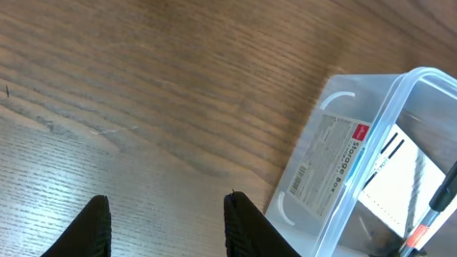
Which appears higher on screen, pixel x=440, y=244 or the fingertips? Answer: The fingertips.
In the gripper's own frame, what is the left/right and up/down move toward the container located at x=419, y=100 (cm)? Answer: 26 centimetres right; 8 centimetres down.
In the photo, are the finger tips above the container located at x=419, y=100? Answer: No.
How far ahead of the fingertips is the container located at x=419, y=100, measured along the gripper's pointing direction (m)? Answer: 0.23 metres.
